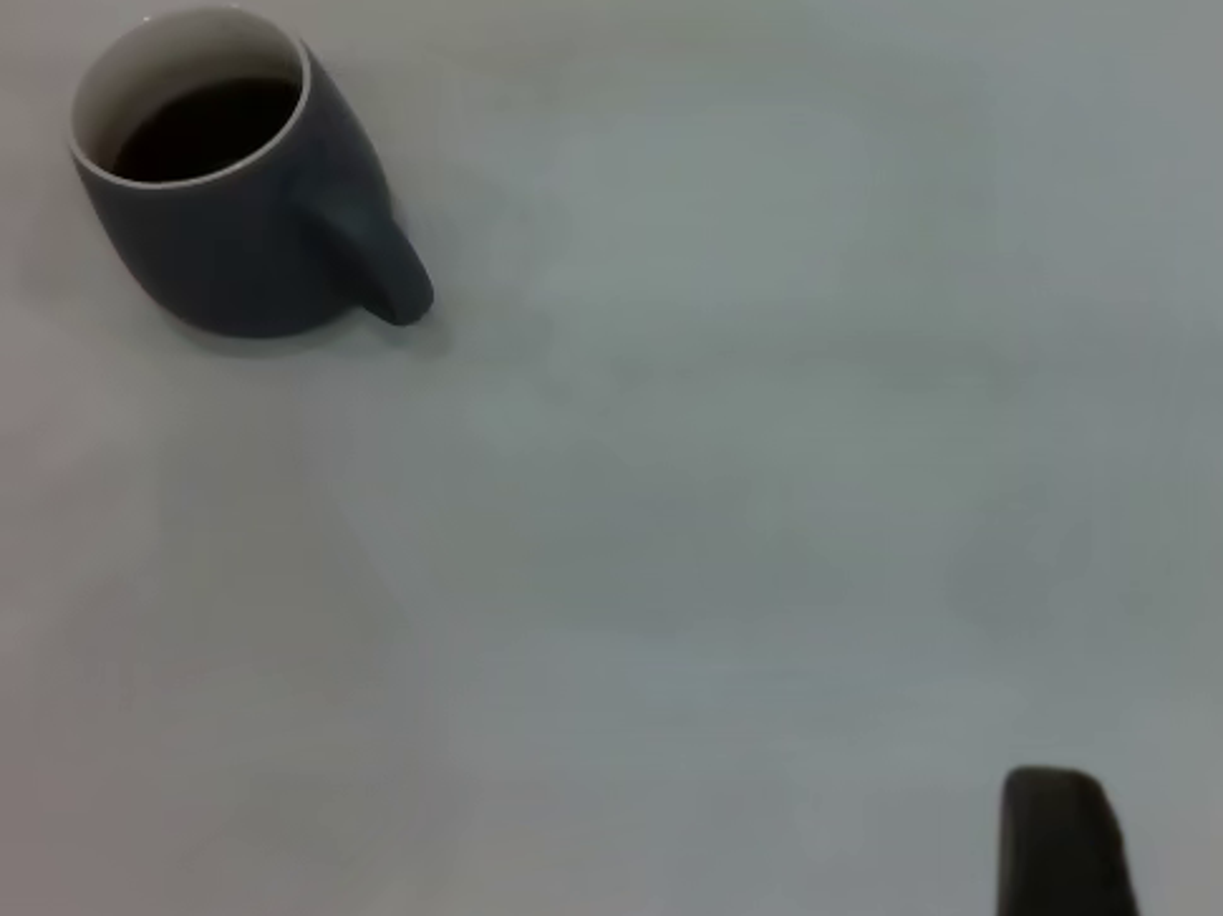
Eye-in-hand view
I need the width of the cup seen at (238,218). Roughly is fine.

About 9 cm

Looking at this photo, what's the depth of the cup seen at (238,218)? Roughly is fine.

About 49 cm

